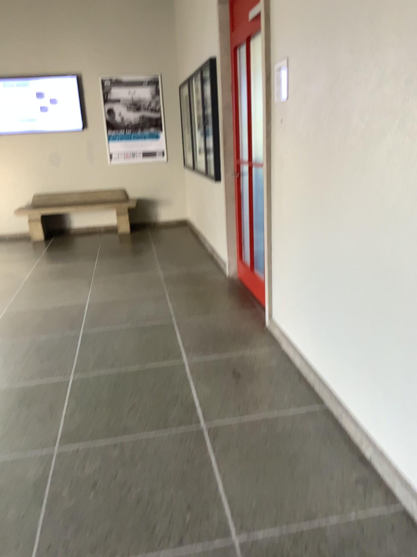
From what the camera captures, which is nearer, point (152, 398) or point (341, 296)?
point (341, 296)

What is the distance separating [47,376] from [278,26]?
7.94 ft

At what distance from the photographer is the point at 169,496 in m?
1.83

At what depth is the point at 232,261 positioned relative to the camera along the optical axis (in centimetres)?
431

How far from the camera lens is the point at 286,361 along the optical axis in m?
2.85

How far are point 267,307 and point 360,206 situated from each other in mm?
1468

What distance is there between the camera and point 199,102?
15.7 ft

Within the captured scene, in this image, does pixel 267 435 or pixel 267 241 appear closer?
pixel 267 435

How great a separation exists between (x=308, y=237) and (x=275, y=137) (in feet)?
2.32

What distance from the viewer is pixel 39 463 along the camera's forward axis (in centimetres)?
206

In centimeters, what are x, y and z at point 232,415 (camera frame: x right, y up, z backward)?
(12, -70, -232)

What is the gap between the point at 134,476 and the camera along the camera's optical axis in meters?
1.94

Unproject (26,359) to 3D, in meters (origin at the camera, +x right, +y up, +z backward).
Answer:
(-1.21, -0.54, -3.04)

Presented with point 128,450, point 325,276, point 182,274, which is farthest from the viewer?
point 182,274

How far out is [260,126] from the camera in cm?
332

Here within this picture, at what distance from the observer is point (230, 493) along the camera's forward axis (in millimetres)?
1816

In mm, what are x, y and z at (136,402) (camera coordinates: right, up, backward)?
(-389, -673, -2475)

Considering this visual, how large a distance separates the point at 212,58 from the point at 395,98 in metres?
2.94

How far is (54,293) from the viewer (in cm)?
427

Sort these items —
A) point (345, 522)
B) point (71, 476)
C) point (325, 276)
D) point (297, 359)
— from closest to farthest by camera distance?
point (345, 522)
point (71, 476)
point (325, 276)
point (297, 359)

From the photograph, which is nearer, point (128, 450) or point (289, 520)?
point (289, 520)

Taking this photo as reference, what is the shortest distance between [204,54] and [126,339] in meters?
2.84

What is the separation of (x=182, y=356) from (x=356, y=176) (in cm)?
163
